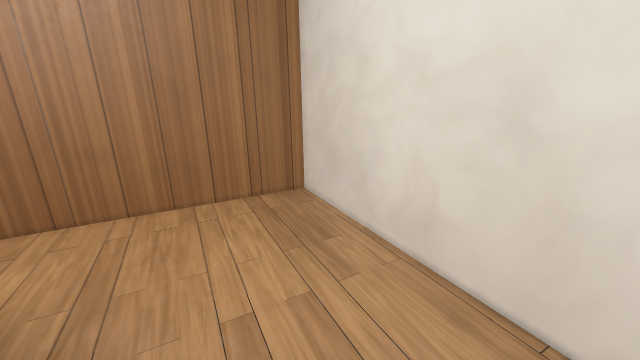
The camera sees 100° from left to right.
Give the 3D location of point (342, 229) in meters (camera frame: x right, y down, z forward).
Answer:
(0.146, 0.320, 1.741)

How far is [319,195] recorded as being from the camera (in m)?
2.320

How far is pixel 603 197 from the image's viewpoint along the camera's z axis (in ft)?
2.415

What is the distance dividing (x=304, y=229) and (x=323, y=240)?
0.190 metres

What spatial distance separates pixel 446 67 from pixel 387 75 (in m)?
0.353

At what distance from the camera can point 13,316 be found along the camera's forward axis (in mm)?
1063

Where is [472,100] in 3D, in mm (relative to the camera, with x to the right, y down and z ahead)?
(577, -301, 1019)

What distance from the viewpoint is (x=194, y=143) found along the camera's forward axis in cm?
204.7

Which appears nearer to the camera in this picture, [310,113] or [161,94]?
[161,94]

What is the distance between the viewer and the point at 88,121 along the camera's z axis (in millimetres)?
1728

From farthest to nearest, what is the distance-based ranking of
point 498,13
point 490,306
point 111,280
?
point 111,280 → point 490,306 → point 498,13

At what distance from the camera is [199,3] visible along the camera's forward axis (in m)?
1.848

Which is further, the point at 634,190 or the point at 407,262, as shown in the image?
the point at 407,262

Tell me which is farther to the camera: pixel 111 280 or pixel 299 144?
pixel 299 144

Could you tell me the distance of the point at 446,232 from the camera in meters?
1.210

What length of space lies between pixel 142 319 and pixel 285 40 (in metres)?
2.055

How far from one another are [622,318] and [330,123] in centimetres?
165.5

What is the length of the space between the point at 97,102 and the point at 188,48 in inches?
26.70

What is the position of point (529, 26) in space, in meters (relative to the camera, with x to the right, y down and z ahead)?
(0.645, -0.472, 0.829)

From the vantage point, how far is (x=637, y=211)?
2.244 feet

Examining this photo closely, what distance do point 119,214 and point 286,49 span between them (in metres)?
1.774

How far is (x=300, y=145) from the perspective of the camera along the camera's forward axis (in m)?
2.461

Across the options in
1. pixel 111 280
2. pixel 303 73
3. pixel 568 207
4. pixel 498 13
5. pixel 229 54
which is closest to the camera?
pixel 568 207
